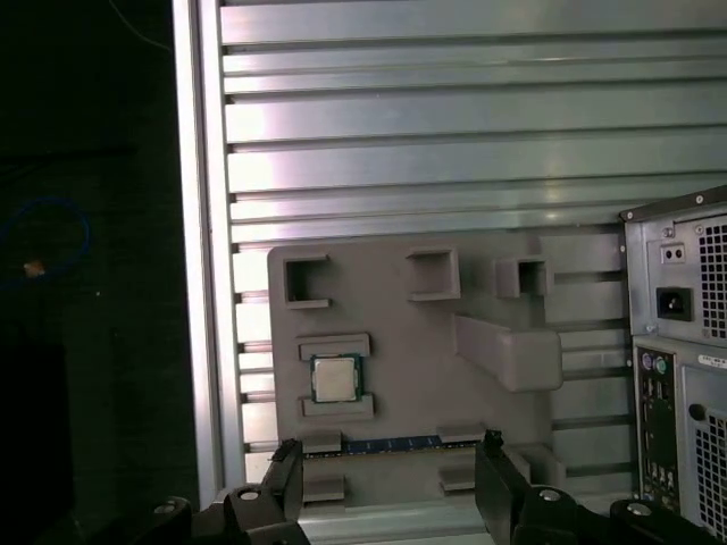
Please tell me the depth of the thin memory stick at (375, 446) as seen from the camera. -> Approximately 34.4 centimetres
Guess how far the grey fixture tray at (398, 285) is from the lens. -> Approximately 35.8 centimetres
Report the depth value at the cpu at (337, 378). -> Approximately 34.2 centimetres
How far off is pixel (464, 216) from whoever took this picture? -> Approximately 36.7 centimetres
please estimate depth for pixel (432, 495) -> Approximately 35.6 centimetres
